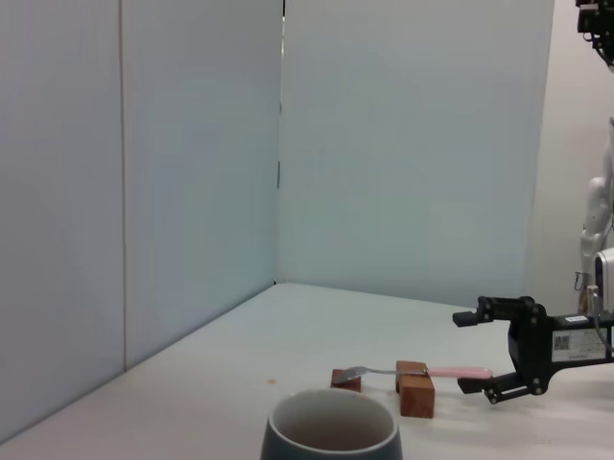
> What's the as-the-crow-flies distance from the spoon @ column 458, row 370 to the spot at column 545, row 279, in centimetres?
I'd say 218.0cm.
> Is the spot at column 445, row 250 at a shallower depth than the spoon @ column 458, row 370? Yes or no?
No
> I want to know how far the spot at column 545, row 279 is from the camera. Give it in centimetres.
I'd estimate 253.3cm.
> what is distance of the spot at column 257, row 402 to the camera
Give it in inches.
Its depth is about 22.0in.
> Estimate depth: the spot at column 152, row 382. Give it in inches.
23.4in or so.
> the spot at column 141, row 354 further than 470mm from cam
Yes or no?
Yes
